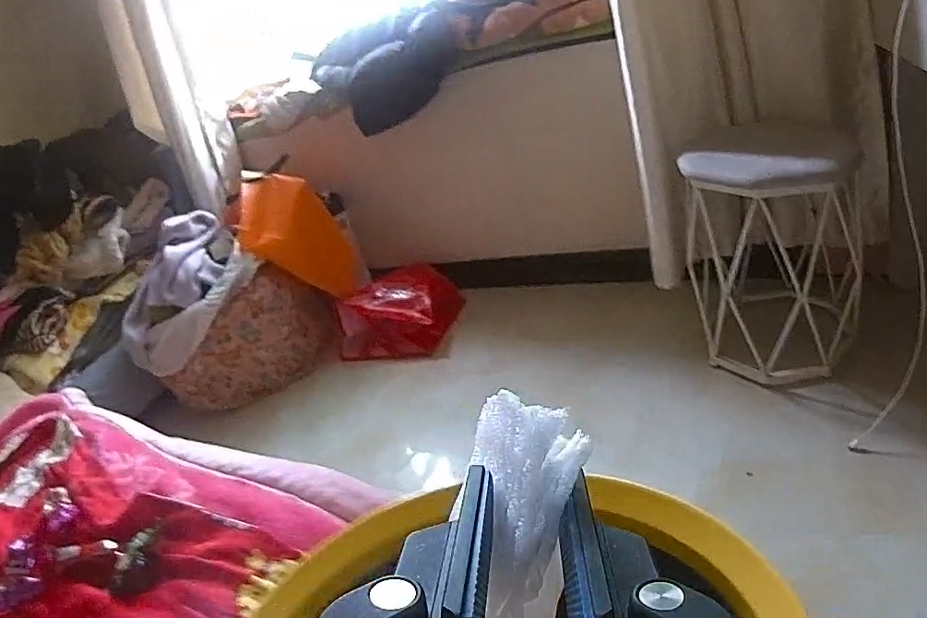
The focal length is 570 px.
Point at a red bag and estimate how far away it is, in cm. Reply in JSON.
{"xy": [409, 309], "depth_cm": 150.9}
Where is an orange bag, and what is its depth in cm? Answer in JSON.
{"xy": [291, 230], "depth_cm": 144.2}
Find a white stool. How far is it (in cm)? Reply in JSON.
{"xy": [778, 163], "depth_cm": 82.6}
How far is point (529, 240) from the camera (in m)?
1.561
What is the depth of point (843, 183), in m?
0.803
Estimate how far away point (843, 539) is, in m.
0.720
